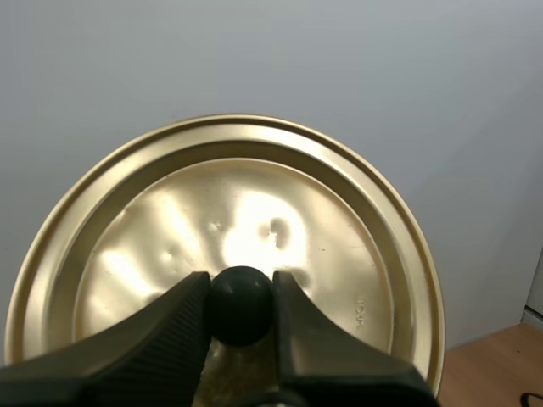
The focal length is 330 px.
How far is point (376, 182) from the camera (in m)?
0.15
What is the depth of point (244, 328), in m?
0.11
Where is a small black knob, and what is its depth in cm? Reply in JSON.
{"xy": [238, 309], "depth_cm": 11.4}
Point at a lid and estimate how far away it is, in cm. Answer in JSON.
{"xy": [209, 194], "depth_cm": 14.0}
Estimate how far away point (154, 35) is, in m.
0.32
